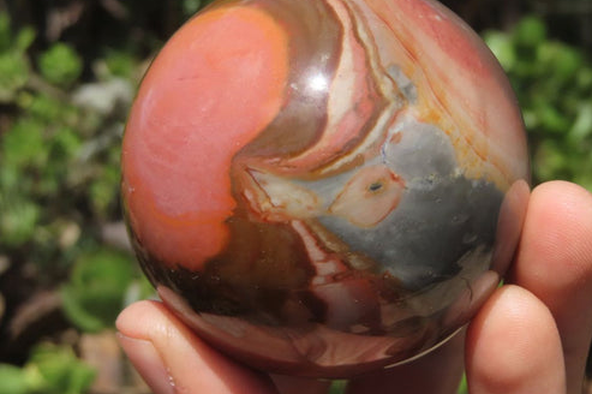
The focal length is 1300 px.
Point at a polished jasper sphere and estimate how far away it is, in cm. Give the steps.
Location: (324, 172)
Edge pixels: (177, 312), (472, 31)
Size in the image = sqrt((472 - 177)^2 + (312 - 31)^2) = 407 px
True size: about 6.8 cm
Depth = focal length * true size / size in the image = 1300 * 6.8 / 407 = 21.7 cm
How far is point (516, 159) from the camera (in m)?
0.227
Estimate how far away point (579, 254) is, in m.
0.240
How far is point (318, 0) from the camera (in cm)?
22.4
